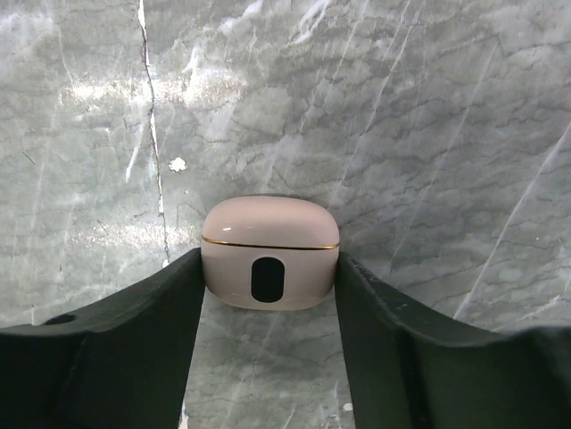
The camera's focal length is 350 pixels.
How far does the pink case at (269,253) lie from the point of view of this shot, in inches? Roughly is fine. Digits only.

5

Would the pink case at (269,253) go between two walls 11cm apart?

yes

